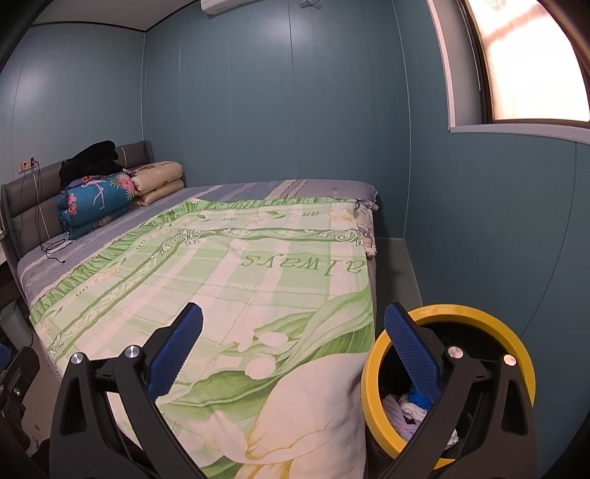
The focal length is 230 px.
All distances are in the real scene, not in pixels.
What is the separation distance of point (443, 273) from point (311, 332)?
0.728m

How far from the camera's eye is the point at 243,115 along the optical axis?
5.544ft

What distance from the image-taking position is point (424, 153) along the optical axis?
1097mm

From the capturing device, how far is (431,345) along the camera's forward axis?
7.3 cm

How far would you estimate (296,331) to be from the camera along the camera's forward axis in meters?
0.389

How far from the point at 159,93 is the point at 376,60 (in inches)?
85.29

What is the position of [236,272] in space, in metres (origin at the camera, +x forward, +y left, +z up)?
(0.591, 0.155, -0.088)

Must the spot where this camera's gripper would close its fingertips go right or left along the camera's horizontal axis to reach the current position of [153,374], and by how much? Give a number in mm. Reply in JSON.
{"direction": "left", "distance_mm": 53}

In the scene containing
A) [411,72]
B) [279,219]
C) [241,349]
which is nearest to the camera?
[241,349]

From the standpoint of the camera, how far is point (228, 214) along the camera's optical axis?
1.024 meters

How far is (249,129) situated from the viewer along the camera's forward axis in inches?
68.22

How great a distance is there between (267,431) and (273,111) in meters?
1.903

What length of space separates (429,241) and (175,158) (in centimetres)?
237.2

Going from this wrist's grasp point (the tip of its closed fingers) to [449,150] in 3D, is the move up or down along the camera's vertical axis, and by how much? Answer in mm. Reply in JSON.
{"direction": "up", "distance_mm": 400}

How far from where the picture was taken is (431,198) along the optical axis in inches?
39.70

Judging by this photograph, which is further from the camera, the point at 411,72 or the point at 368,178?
the point at 368,178

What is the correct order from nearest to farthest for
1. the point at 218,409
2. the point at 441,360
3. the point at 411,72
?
the point at 441,360 → the point at 218,409 → the point at 411,72

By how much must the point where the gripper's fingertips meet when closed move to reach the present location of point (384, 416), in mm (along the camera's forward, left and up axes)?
(42, -94, -151)

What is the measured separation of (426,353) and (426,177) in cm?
130.2

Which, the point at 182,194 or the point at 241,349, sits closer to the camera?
the point at 241,349

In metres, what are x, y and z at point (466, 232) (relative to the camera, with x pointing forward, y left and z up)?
(0.607, -0.581, 0.022)

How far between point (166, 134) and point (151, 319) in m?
2.267

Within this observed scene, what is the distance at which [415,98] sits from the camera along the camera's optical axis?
1.107 meters

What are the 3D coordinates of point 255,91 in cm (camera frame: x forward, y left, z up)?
(157.2, 32.8, 123.1)

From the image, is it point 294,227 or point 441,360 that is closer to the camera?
point 441,360

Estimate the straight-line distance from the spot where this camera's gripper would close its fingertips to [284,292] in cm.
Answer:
38.2

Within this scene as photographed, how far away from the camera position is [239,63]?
148.0 centimetres
